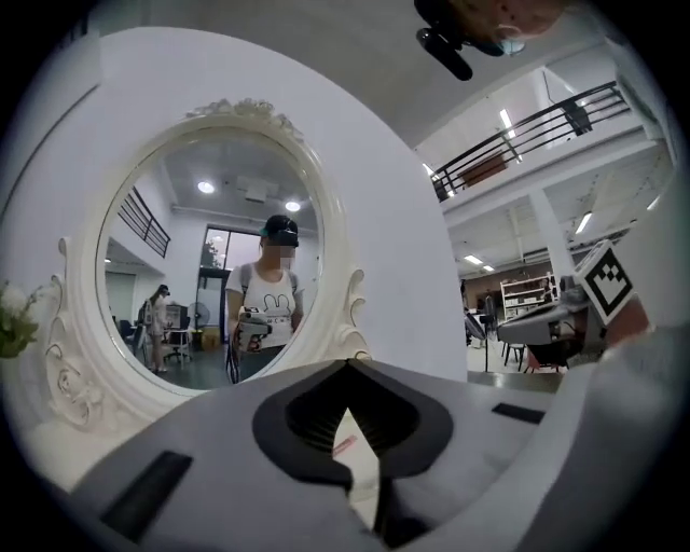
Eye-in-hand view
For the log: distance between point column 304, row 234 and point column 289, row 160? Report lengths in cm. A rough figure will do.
22
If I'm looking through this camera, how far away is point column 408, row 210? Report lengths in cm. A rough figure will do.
62
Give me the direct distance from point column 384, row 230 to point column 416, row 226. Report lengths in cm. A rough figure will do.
23
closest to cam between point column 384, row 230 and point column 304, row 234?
point column 304, row 234
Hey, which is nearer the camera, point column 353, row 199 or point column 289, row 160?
point column 289, row 160
